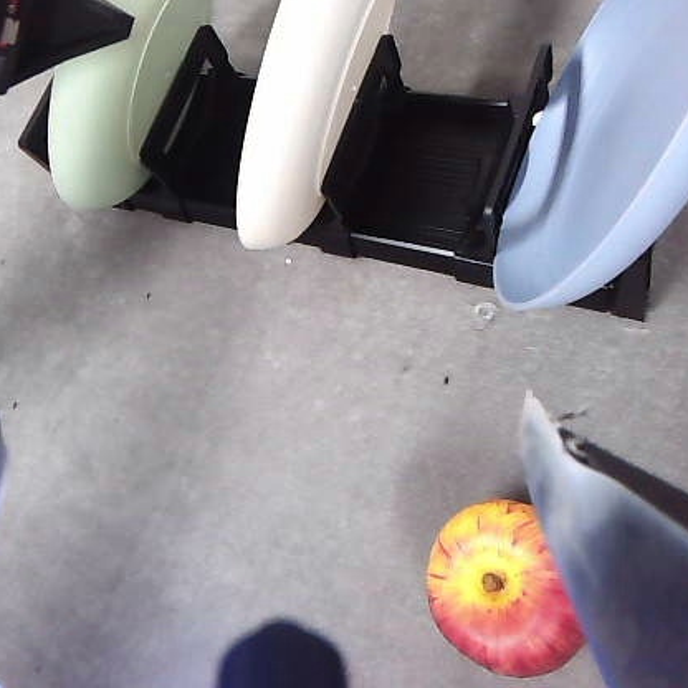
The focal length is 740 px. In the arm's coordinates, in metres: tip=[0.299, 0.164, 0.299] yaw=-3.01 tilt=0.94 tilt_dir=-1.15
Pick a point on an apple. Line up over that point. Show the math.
Apple: at (498, 601)
Going straight down, the gripper lands at: (456, 595)
Gap right in the image ≈ 0.018 m
Gap up in the image ≈ -0.002 m
Image right, in the arm's axes = (cos(yaw), sin(yaw)) = (cos(-3.01), sin(-3.01)) = (-0.991, -0.131)
Image up, in the arm's axes = (-sin(yaw), cos(yaw)) = (0.131, -0.991)
Move = gap right × image right + gap up × image up = 0.018 × (-0.991, -0.131) + (-0.002) × (0.131, -0.991) = (-0.018, 0.000) m
New position = tip + move = (0.299, 0.164) + (-0.018, 0.000) = (0.281, 0.164) m
Distance to move = √((-0.018)² + 0.000²) = 0.018 m
Lined up already (within 0.02 m)? 0.018 < 0.02, so yes
